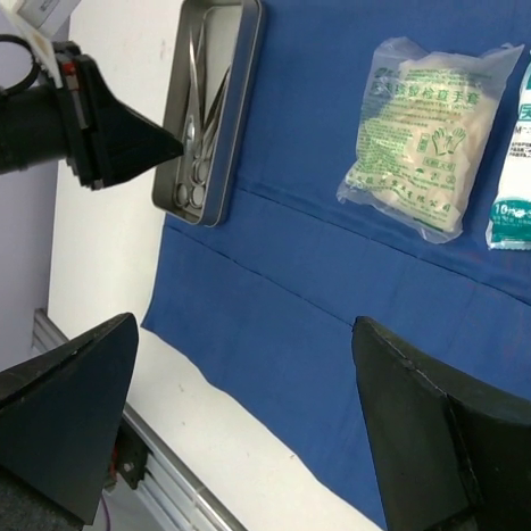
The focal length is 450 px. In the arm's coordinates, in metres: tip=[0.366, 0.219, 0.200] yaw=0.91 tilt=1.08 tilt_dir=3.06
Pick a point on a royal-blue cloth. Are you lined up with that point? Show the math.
Royal-blue cloth: pixel (260, 296)
Going straight down, the gripper lands at: (461, 290)
Error right in the picture ≈ -0.176 m
Error up in the picture ≈ -0.015 m
Picture right, in the arm's axes = (cos(yaw), sin(yaw)) = (cos(0.91), sin(0.91)) = (0.614, 0.790)
Picture up, in the arm's axes = (-sin(yaw), cos(yaw)) = (-0.790, 0.614)
Move = error right * picture right + error up * picture up = -0.176 * (0.614, 0.790) + (-0.015) * (-0.790, 0.614) = (-0.096, -0.148) m
New position = tip + move = (0.366, 0.219) + (-0.096, -0.148) = (0.270, 0.071) m
Length of the move = sqrt((-0.096)^2 + (-0.148)^2) = 0.176 m
Lined up (within 0.02 m)? 0.176 >= 0.02, so no
